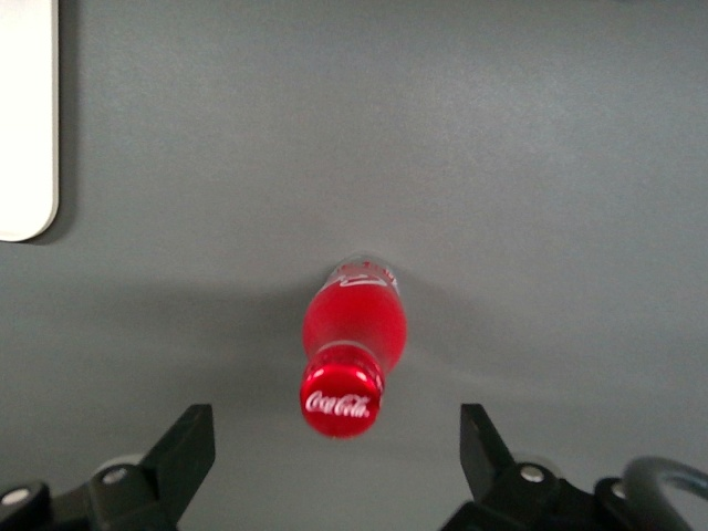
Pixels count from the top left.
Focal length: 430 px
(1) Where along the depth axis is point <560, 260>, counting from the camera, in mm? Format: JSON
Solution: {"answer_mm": 309}
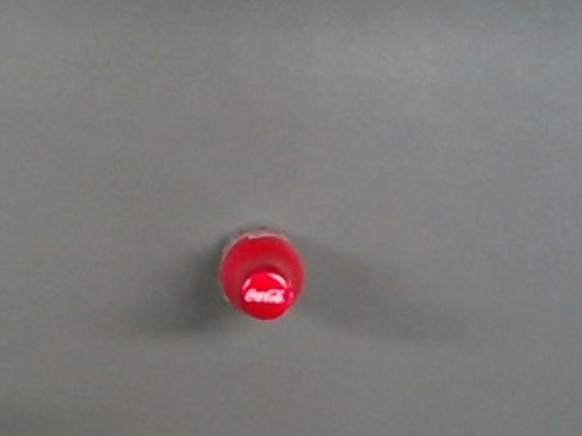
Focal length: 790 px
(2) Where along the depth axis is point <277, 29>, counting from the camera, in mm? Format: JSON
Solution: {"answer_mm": 586}
